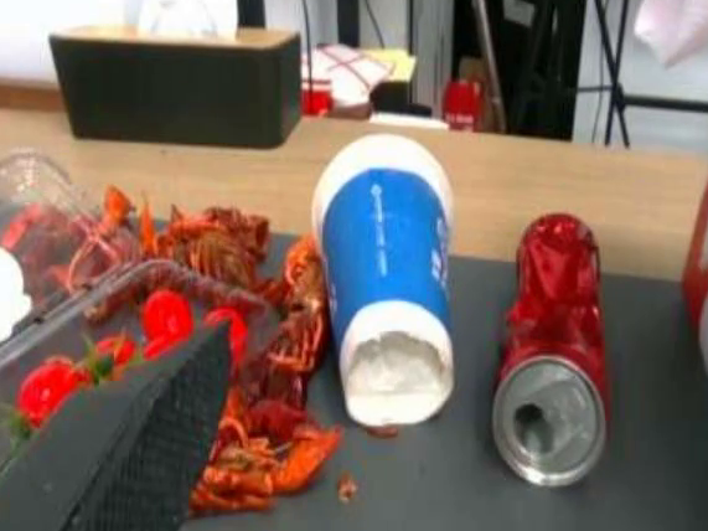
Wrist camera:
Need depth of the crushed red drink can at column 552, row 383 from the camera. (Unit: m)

roughly 0.285m

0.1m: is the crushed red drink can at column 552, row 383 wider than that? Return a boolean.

false

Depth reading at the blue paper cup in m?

roughly 0.344m

